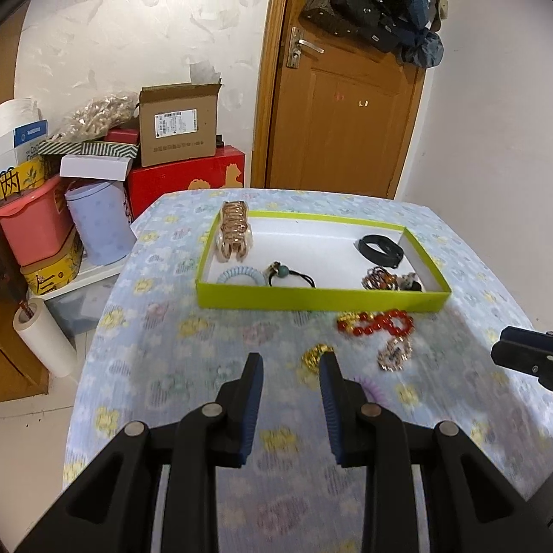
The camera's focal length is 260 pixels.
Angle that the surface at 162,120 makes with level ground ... 90 deg
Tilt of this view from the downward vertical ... 50 deg
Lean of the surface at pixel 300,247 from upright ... 89 deg
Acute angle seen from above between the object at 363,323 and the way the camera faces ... 83 deg
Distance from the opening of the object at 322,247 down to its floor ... 0.029 m
